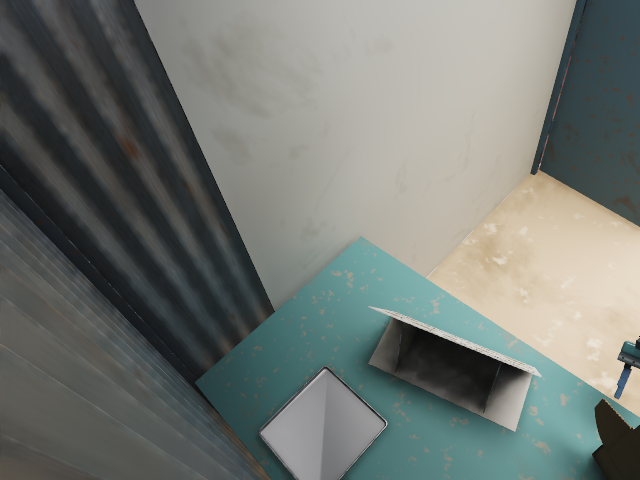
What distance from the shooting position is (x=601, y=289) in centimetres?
219.7

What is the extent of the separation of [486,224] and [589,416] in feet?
5.125

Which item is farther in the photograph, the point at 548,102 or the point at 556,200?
the point at 556,200

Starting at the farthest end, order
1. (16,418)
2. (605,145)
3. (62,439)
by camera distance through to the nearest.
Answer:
(605,145)
(62,439)
(16,418)

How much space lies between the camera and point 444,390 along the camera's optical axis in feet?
4.036

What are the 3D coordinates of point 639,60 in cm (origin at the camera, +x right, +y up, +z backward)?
(140.5, 78.9, -194.3)

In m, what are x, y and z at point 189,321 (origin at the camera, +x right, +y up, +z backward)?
(-0.375, -0.234, -1.270)

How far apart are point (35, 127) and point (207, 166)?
35.7 cm

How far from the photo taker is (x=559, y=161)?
2591mm

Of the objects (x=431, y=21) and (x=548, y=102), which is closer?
(x=431, y=21)

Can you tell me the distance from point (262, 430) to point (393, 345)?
1.480 feet

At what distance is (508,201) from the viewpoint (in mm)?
2657

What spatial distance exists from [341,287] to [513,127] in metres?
1.348

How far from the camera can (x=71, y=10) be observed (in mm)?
714

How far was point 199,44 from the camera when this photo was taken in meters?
0.870

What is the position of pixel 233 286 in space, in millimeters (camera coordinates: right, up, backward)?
(-259, -139, -1322)

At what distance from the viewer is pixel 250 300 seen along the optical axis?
4.613 ft

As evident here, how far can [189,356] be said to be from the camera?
133.2cm

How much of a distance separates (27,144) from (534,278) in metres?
2.261

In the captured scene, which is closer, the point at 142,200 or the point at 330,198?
the point at 142,200

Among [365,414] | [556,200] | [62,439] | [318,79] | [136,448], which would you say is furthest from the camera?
[556,200]

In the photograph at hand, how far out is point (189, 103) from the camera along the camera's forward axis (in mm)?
918

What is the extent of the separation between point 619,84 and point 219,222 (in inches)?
79.34
